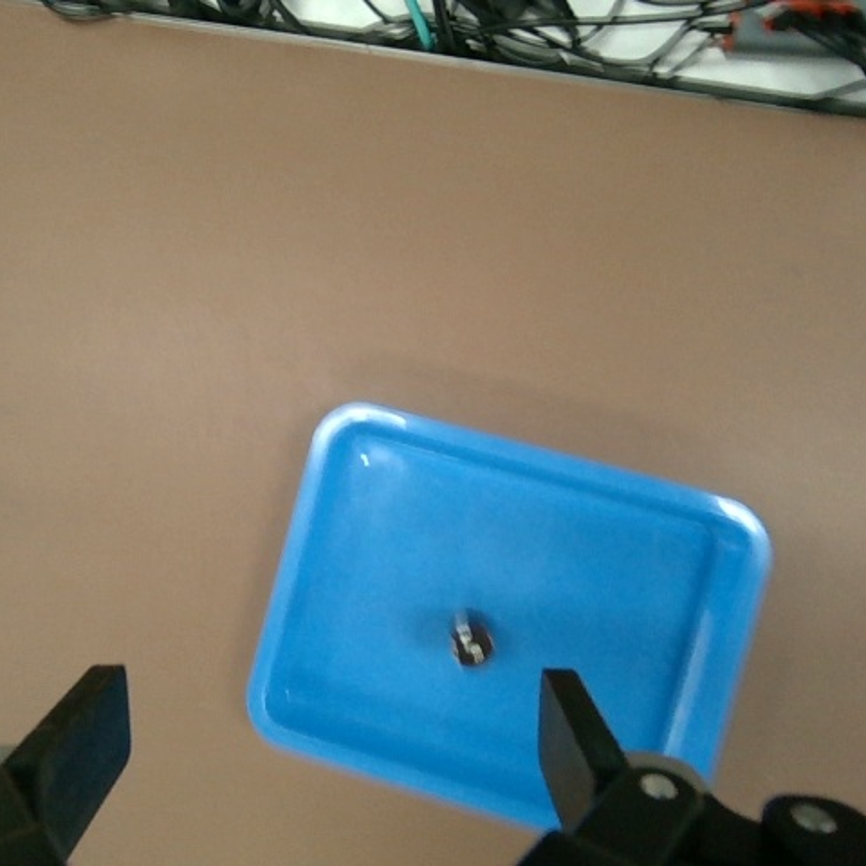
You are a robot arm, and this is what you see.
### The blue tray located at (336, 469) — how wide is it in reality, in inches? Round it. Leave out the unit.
13

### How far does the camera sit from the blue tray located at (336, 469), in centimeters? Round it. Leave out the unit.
53

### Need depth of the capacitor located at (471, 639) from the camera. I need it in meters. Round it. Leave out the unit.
0.50

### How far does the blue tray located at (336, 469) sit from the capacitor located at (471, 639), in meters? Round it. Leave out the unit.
0.16

